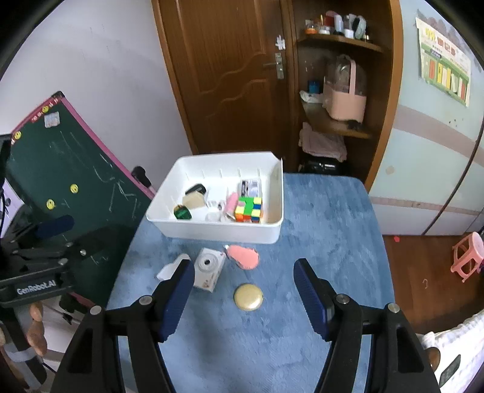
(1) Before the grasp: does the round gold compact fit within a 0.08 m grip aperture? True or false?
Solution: true
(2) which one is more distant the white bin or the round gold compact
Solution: the white bin
